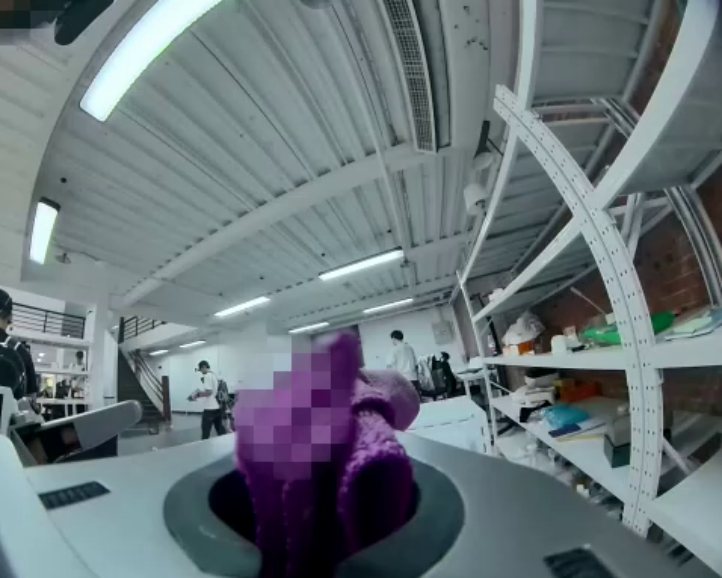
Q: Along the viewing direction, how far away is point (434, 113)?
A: It's 55.8 inches away.
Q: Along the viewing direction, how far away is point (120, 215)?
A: It's 61.4 inches away.
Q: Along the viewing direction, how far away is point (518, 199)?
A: It's 48.0 inches away.
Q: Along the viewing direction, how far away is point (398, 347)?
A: It's 152.1 inches away.
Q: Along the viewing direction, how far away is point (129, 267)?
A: It's 90.8 inches away.
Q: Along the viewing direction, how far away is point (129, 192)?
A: It's 55.5 inches away.
